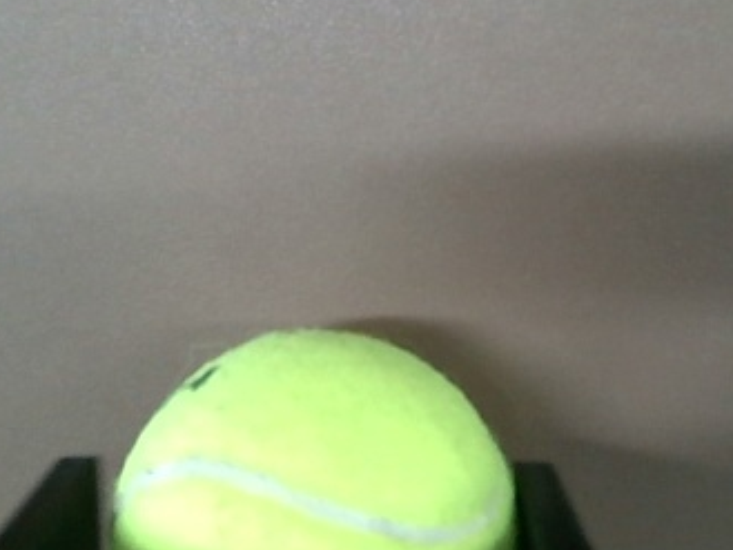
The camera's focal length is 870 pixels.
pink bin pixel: Not in this picture.
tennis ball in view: YES.
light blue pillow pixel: Not in view.
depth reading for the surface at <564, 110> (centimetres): 14.8
